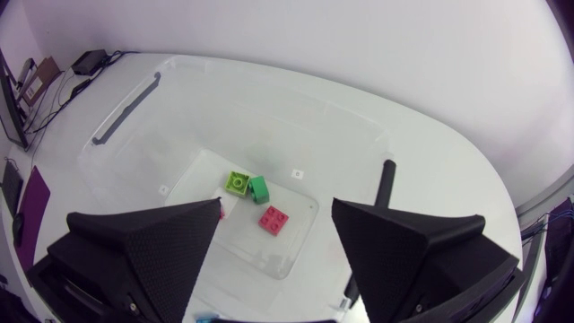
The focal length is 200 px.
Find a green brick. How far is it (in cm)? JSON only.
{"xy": [238, 179], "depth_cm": 30.0}
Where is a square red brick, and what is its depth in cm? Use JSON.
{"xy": [273, 219], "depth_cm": 27.5}
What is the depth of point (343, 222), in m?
0.09
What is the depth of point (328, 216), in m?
0.30
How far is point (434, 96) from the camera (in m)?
0.39
